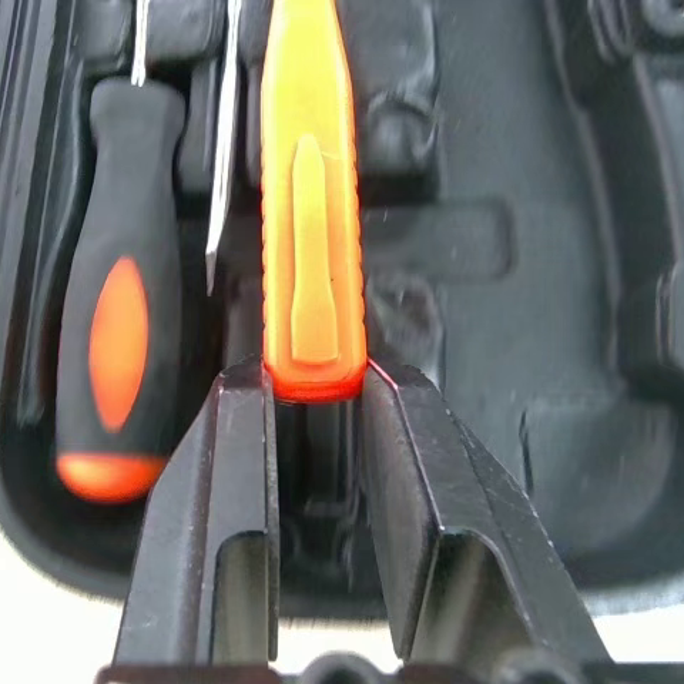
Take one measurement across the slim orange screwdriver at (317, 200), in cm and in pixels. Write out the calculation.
True size ≈ 1.6 cm
Edge pixels: (263, 203), (357, 198)
Size in the image = √((357 − 263)² + (203 − 198)²) = 94 px
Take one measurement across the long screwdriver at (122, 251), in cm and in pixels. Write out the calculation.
True size ≈ 2.2 cm
Edge pixels: (77, 248), (178, 255)
Size in the image = √((178 − 77)² + (255 − 248)²) = 101 px
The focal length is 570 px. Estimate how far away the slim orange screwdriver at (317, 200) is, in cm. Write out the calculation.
Distance = focal length × true size / size in the image = 570 × 1.6 / 94 = 9.7 cm
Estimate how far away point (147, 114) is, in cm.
12.8
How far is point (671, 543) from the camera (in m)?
0.089
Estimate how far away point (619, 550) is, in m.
0.095
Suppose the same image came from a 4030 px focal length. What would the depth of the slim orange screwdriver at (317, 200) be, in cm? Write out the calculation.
Distance = focal length × true size / size in the image = 4030 × 1.6 / 94 = 68.6 cm
